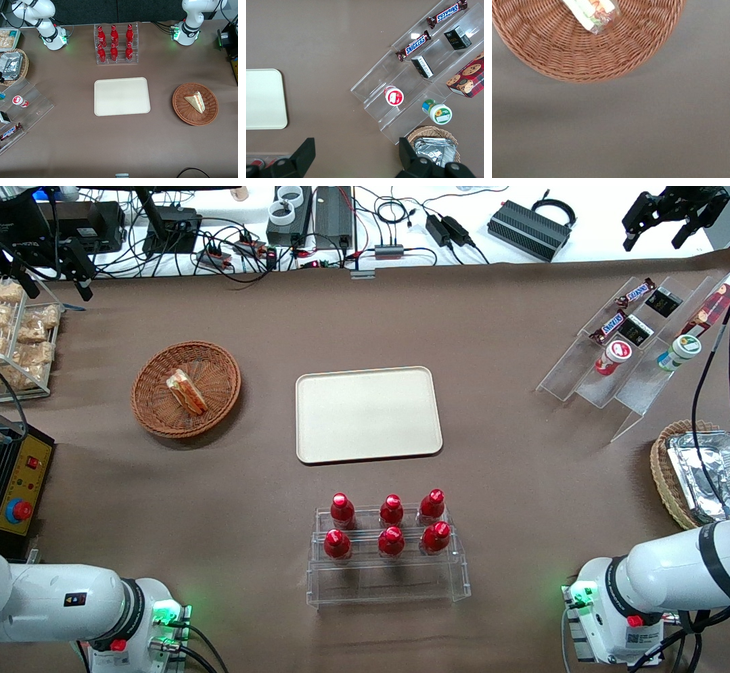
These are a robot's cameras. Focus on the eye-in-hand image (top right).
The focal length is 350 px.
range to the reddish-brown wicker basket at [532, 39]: 22 inches
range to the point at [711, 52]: 24 inches
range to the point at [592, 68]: 22 inches
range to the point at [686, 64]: 25 inches
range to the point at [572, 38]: 23 inches
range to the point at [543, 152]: 26 inches
